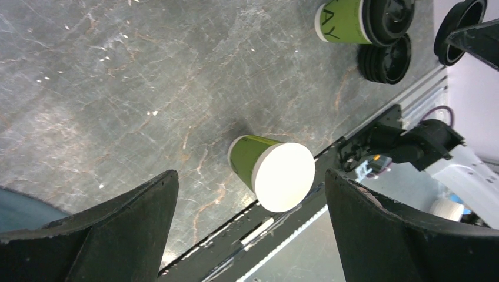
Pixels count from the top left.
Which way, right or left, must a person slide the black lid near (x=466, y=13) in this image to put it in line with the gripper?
left
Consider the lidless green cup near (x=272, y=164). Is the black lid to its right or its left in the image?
right
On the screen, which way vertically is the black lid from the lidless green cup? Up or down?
up
